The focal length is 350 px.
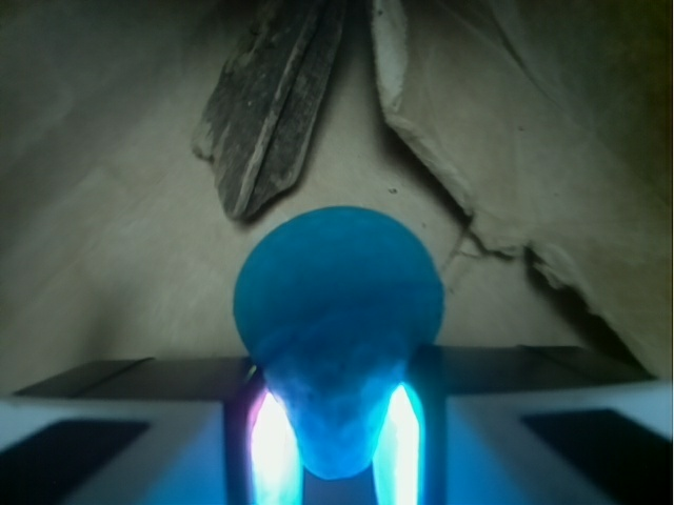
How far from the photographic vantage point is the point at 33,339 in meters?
0.066

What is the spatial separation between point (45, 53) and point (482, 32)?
10.7cm

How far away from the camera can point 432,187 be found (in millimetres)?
86

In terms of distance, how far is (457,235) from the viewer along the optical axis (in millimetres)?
85

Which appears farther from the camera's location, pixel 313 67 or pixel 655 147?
pixel 655 147

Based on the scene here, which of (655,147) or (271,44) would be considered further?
(655,147)

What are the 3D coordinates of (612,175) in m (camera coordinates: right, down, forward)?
(0.085, -0.024, 0.094)

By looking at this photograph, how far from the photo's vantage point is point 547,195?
0.090 m

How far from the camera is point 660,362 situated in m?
0.074

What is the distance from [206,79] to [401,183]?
0.170 ft

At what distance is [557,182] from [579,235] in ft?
0.050

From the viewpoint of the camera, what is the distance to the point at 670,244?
0.092 meters

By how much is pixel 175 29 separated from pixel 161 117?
21 millimetres

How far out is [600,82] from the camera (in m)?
0.092

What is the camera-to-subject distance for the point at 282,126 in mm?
72

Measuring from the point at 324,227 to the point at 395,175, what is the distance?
25mm

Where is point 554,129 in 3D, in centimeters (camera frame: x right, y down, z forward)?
(6.6, -3.6, 9.4)

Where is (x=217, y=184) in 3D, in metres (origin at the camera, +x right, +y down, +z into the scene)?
(-0.021, -0.015, 0.071)

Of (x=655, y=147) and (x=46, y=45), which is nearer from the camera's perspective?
(x=46, y=45)

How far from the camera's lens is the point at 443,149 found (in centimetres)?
8.2

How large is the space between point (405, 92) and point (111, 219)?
0.233ft
